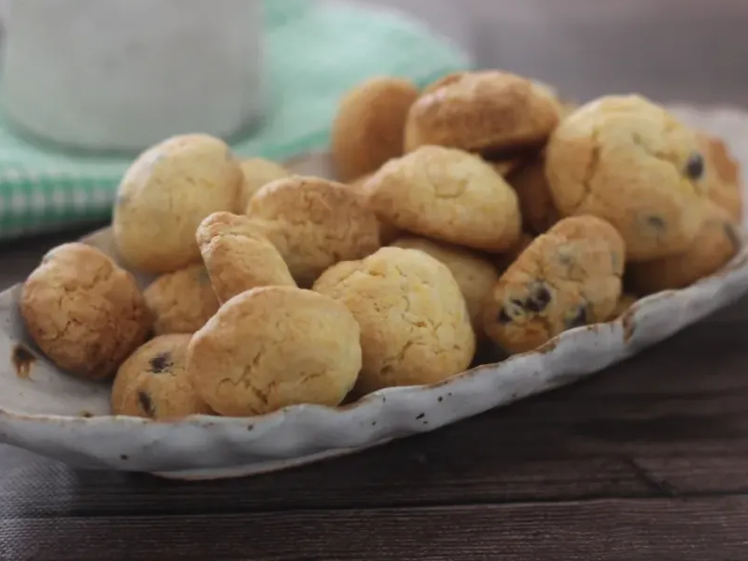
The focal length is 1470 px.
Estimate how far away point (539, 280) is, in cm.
38.3
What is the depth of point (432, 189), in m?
0.40
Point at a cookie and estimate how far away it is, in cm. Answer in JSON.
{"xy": [275, 352], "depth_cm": 34.5}
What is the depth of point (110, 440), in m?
0.34
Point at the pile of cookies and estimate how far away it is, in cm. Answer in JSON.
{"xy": [385, 246], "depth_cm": 40.4}
